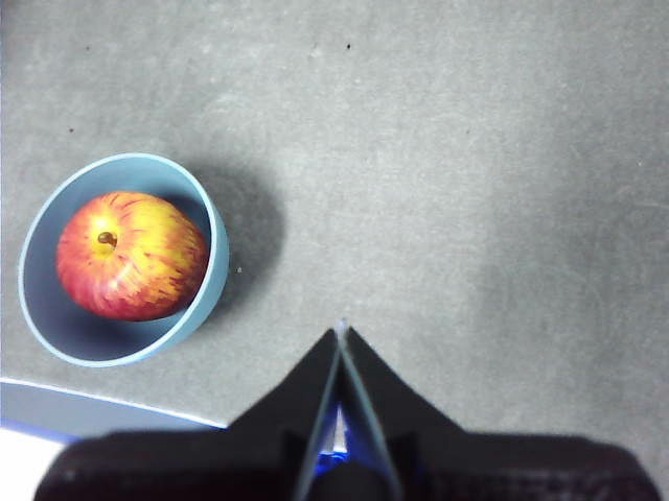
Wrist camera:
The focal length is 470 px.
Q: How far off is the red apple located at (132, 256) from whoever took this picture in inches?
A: 9.7in
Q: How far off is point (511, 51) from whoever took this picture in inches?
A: 11.7in
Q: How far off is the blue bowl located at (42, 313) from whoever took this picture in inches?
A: 10.5in
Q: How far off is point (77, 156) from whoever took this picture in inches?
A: 13.9in
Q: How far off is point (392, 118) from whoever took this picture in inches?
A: 12.0in
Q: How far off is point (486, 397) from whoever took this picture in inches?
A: 9.9in
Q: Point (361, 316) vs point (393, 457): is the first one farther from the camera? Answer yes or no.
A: yes
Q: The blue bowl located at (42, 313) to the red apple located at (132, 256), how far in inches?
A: 2.8in
